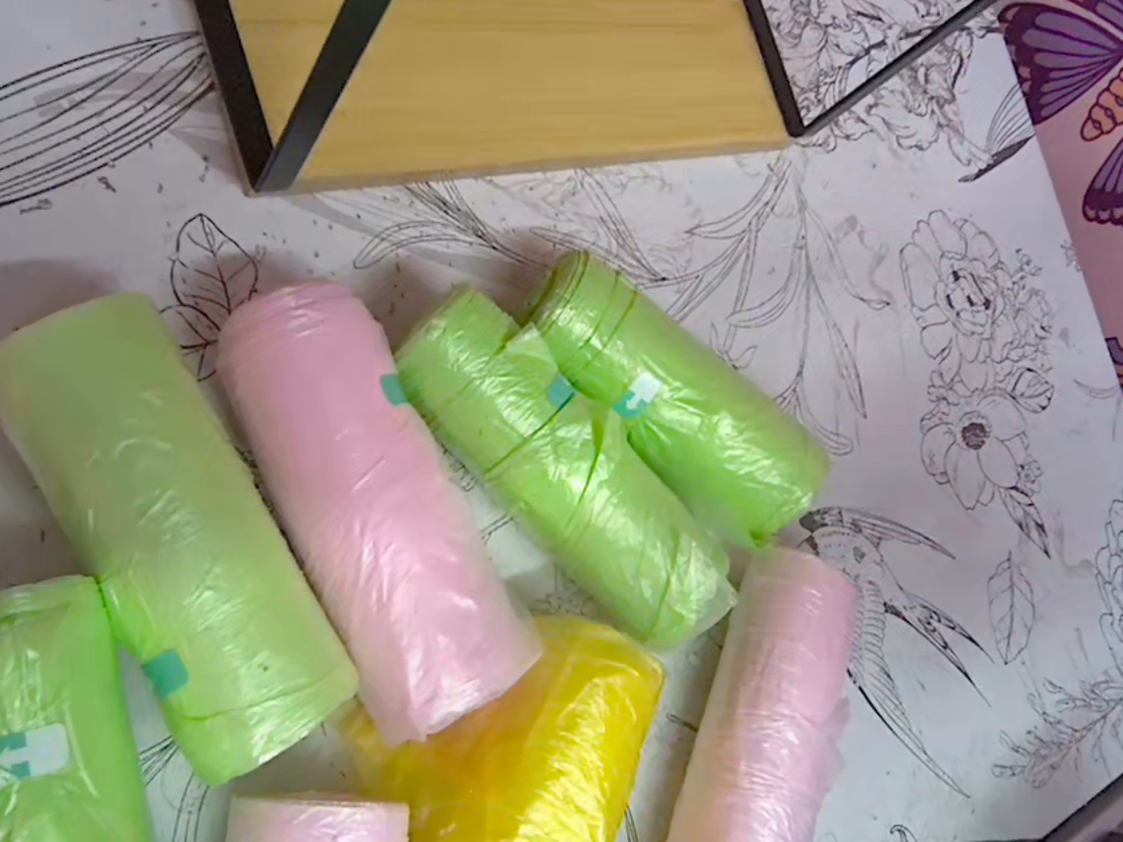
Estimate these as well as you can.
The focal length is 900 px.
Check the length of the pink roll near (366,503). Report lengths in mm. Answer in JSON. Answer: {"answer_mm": 140}
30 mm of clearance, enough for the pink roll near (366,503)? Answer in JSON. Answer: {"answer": false}
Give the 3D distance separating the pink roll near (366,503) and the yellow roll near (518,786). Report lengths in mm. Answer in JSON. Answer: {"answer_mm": 97}
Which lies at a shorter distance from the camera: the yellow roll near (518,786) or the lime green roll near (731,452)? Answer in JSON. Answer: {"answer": "yellow roll"}
